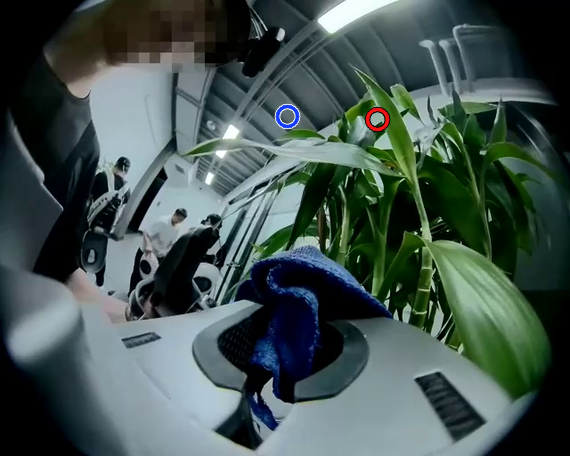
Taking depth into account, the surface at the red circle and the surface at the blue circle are 4.6 ft apart.
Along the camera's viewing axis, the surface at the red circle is 3.2 ft out.
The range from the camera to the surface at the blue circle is 5.9 ft.
